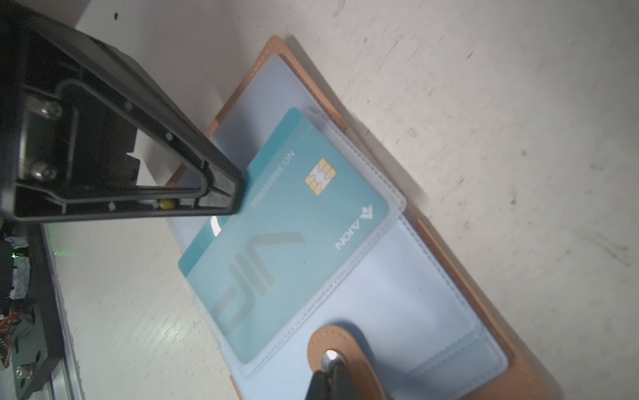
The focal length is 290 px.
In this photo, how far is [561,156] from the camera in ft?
0.270

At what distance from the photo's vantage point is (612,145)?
0.078 m

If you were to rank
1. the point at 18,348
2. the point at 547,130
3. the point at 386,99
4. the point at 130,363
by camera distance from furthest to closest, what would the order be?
the point at 18,348
the point at 130,363
the point at 386,99
the point at 547,130

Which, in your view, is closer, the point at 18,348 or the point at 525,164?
the point at 525,164

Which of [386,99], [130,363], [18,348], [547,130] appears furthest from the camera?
[18,348]

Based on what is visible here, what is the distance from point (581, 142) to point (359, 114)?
0.065 meters

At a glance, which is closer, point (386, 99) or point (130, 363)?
point (386, 99)

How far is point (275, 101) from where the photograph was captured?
13.0 centimetres

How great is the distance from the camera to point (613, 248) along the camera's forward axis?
7.4 cm

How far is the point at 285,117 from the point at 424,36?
2.16 inches

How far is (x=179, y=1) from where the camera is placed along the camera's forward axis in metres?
0.182

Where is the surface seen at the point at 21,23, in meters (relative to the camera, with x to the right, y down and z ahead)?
(-0.101, -0.055, 0.097)

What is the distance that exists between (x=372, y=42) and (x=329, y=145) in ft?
0.141

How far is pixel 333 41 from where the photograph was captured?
123 millimetres

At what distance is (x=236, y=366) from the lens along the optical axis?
109 mm

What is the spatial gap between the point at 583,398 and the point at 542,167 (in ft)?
0.185

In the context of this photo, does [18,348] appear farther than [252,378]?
Yes

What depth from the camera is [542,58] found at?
0.088 meters

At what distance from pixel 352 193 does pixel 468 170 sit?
1.41 inches

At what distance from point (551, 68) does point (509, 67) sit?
0.010 metres

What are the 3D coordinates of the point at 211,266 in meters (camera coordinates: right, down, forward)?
(-0.046, 0.027, 0.119)

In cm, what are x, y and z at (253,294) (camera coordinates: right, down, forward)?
(-2.6, 3.5, 10.9)

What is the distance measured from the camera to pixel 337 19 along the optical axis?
12.4cm
